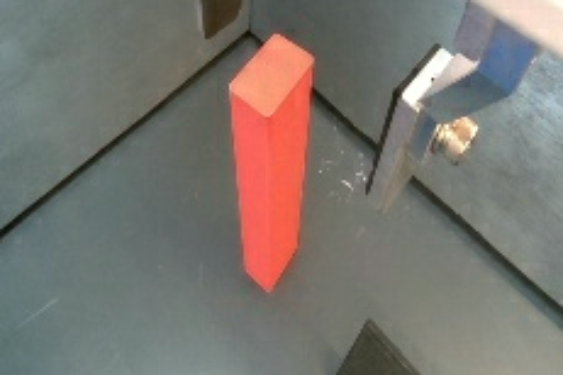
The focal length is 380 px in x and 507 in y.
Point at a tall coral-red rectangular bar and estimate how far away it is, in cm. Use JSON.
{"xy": [269, 159], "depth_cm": 19.7}
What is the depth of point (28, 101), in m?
0.319
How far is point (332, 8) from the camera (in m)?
0.376
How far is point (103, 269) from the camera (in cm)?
30.5
